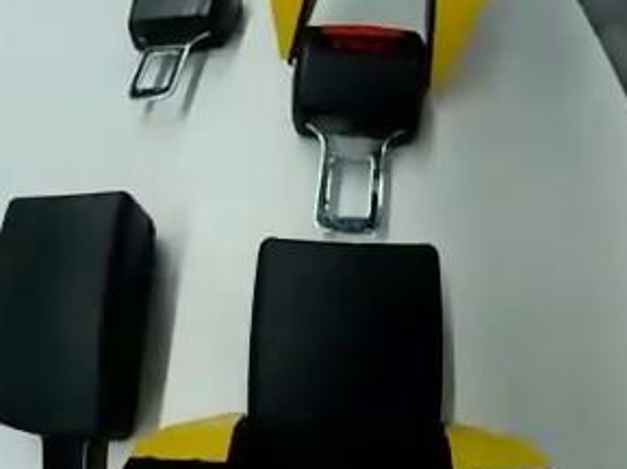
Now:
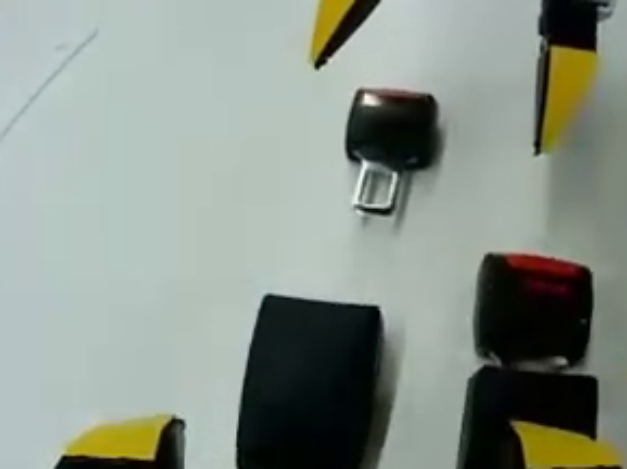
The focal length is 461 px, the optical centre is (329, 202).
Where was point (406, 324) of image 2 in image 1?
[211, 220]
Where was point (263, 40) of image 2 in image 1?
out of view
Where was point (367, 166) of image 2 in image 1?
[168, 51]
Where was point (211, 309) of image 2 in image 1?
[2, 235]
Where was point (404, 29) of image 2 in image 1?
out of view
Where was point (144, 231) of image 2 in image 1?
out of view
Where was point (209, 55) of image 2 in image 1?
out of view
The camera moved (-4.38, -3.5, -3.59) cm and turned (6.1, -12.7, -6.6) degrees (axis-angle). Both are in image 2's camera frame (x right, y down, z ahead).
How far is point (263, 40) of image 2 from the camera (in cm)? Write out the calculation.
Same point in image 1: out of view, so can't triangulate
Estimated depth ≈ 36.4 cm
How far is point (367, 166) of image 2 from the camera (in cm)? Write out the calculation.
Same point in image 1: (168, 51)
Lens distortion: too large to triangulate
Estimated depth ≈ 25.7 cm
